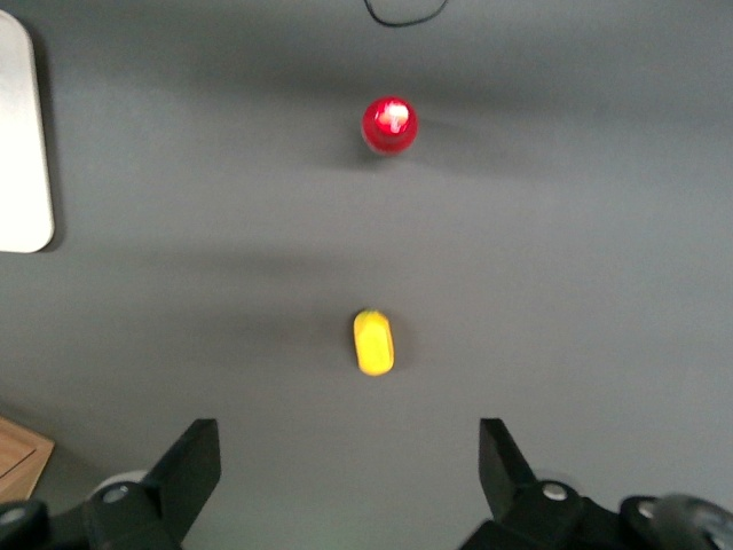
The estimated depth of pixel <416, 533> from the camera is 63.5 cm.
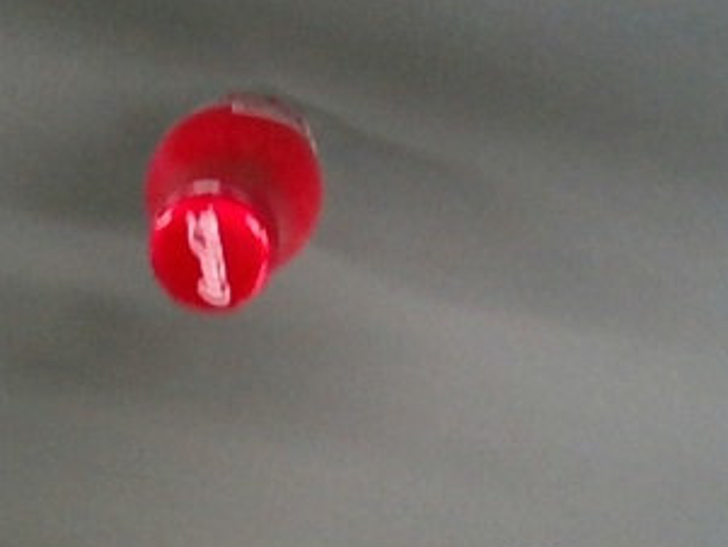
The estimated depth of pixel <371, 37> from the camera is 36.4 cm.
